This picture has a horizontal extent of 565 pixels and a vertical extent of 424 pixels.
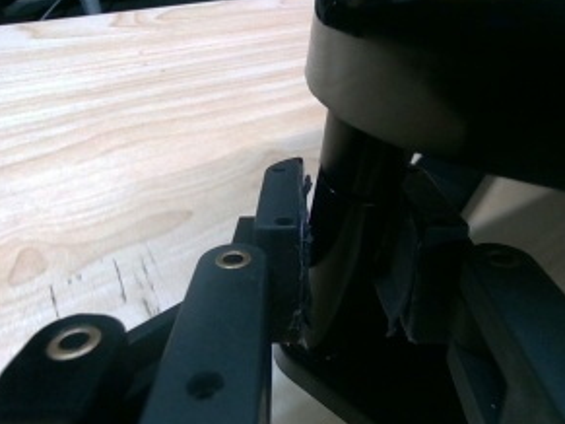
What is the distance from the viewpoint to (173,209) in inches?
6.70

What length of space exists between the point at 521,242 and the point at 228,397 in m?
0.163

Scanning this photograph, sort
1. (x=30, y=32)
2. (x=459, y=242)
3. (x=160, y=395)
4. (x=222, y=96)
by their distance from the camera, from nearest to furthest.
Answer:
(x=160, y=395) → (x=459, y=242) → (x=222, y=96) → (x=30, y=32)

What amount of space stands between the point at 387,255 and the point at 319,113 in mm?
141

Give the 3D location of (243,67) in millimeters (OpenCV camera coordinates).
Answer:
(-22, -85, 246)

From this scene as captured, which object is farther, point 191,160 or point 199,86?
point 199,86

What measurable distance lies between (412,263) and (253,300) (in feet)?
0.110

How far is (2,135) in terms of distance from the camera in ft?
0.628

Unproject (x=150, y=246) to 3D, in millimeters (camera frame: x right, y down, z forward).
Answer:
(-48, 12, 158)

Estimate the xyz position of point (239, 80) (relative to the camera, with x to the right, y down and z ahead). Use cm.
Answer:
(-2.3, -7.3, 23.5)

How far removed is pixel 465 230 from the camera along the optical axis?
77 millimetres

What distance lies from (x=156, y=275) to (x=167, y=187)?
0.043 meters

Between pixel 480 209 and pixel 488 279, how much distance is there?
12.8 cm

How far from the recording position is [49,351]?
6.0 cm

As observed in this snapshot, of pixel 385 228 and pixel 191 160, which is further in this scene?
pixel 191 160

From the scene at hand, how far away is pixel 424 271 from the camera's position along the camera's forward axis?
0.260ft

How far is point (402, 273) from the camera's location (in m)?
0.086

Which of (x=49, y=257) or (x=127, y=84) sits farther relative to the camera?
(x=127, y=84)

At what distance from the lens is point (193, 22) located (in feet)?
0.915

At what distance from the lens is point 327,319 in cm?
10.0

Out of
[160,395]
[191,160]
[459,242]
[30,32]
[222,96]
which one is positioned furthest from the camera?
[30,32]

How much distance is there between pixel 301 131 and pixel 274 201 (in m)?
0.125

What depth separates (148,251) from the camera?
0.156 m
